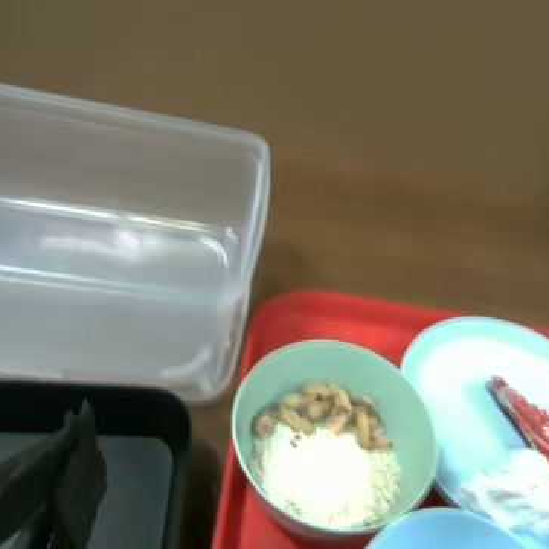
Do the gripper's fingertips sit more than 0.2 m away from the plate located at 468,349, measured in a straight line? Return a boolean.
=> true
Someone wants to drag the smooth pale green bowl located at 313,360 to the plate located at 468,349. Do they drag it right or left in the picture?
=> right
